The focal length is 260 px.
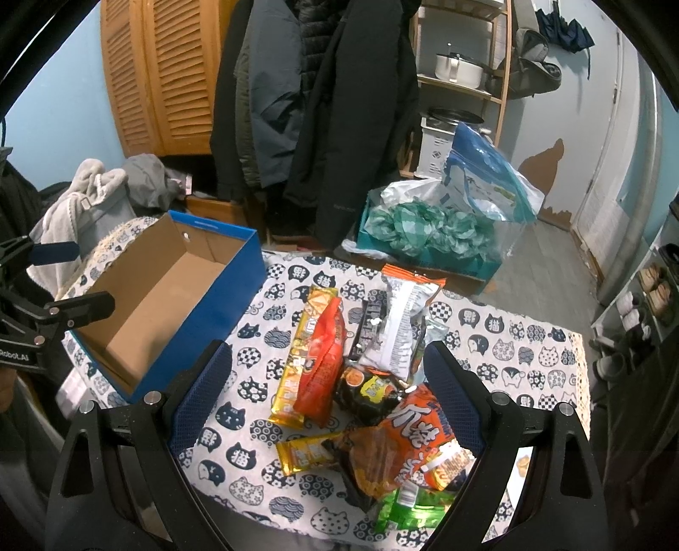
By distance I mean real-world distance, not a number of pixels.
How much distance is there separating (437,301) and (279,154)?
52.9 centimetres

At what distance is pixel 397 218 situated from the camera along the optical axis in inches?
19.95

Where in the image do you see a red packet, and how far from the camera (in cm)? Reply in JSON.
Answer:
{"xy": [321, 365], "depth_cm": 27.4}

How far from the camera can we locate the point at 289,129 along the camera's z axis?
1.993 ft

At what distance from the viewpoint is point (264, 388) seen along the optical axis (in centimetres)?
31.3

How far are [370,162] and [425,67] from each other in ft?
2.05

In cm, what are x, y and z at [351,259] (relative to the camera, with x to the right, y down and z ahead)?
(5.4, -3.5, 61.3)

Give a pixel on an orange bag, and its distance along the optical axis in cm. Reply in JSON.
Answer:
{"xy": [408, 441], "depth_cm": 21.3}

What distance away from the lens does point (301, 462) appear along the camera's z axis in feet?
0.77

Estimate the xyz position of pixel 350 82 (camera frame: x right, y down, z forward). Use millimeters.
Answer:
(42, -372, 405)

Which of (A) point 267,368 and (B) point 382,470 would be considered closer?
(B) point 382,470

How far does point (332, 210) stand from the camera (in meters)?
0.53

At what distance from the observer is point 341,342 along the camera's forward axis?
304 mm

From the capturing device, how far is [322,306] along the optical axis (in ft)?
1.24

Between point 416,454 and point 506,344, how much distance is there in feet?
0.85

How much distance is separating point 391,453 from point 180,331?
259mm

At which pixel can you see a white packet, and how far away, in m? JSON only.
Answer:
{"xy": [401, 322], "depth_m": 0.290}

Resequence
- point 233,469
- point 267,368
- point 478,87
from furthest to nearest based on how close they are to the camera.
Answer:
point 478,87
point 267,368
point 233,469

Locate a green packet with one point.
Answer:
(412, 507)

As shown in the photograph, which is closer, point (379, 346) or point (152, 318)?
point (379, 346)

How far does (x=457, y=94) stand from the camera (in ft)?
2.26
